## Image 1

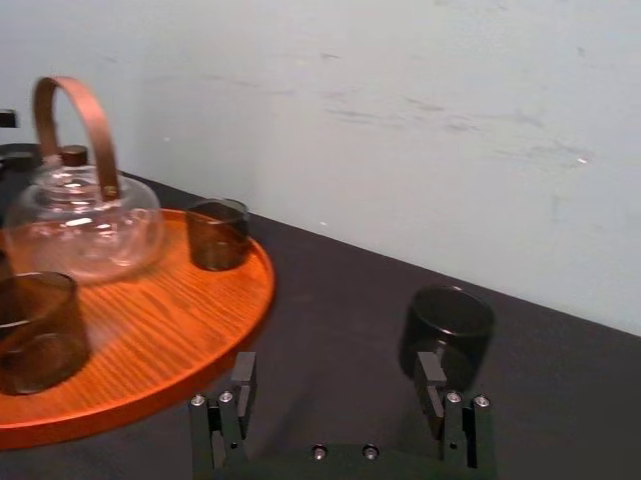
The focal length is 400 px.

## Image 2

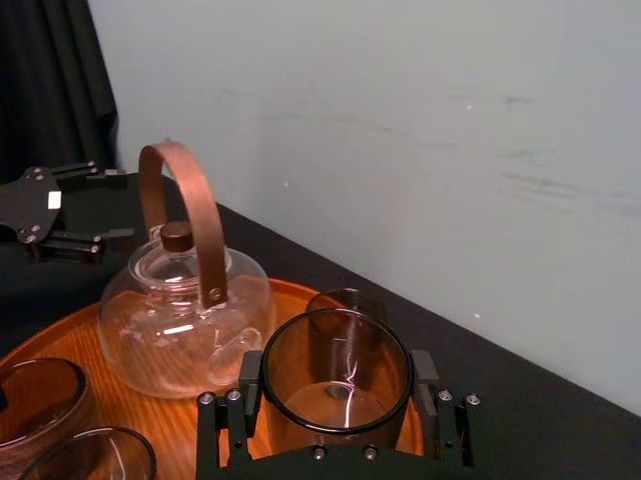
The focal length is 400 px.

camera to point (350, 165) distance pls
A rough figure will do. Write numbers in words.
Eighteen inches
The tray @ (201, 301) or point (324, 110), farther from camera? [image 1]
Point (324, 110)
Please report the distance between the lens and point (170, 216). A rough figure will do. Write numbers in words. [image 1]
Twenty-one inches
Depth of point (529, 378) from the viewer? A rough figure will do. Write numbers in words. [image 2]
Fourteen inches
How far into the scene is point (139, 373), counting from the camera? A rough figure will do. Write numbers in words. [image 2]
Eleven inches
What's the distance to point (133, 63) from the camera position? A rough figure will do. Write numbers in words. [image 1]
Twenty-four inches
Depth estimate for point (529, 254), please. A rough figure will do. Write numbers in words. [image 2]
Fourteen inches
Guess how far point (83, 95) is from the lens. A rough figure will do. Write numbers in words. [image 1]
Thirteen inches
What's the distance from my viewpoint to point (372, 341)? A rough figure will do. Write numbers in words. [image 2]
Eight inches
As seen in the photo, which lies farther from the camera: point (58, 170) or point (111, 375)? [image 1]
Point (58, 170)
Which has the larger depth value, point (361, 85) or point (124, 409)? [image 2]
Point (361, 85)
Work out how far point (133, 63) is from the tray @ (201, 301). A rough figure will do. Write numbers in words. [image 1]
Eighteen inches
